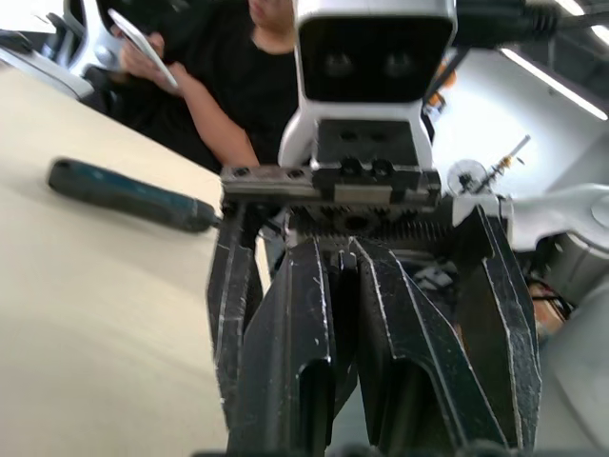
Who's farther from the camera here, the point at 509,292 or the point at 344,158?
A. the point at 509,292
B. the point at 344,158
B.

Estimate, in the real 3D scene, the distance from the point at 401,52 to the point at 509,292.
A. 0.074 m
B. 0.162 m
A.

What distance is there between the point at 344,158 and the point at 245,186?
A. 0.035 m
B. 0.017 m
C. 0.008 m
D. 0.004 m
A.

